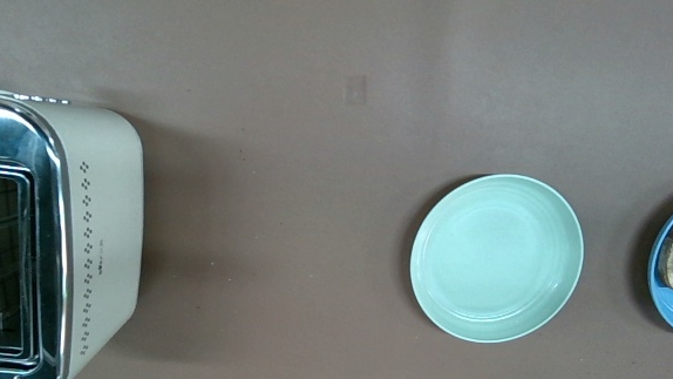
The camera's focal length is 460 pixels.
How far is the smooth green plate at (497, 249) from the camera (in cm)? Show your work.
Physical span ≈ 19.8 cm
Edges: (433, 321), (559, 195)
Span in the image = √((559 - 433)² + (321 - 195)²) = 178 px
Depth = focal length × physical span / span in the image = 460 × 19.8 / 178 = 51.2 cm
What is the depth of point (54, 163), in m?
0.317
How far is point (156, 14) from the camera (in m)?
0.461
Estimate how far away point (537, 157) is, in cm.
50.8
